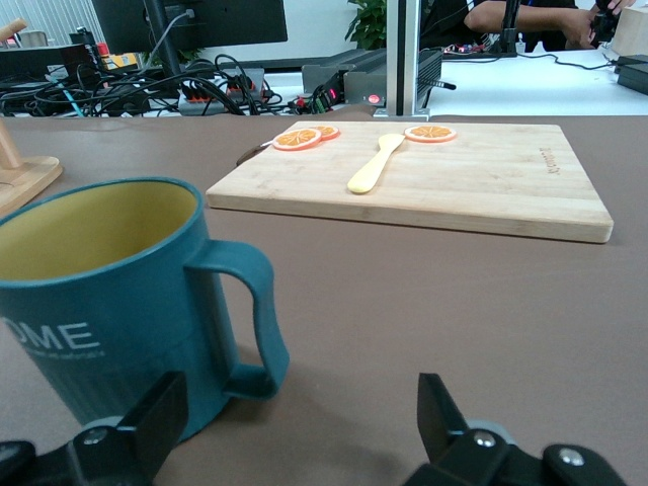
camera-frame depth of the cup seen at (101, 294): 122 mm
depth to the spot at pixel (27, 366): 219 mm
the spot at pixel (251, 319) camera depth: 238 mm
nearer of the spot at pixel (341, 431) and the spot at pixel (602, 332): the spot at pixel (341, 431)
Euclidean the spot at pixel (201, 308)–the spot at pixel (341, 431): 82 mm
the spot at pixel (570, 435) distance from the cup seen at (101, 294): 188 mm
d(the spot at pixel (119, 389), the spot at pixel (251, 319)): 99 mm
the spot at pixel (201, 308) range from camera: 152 mm
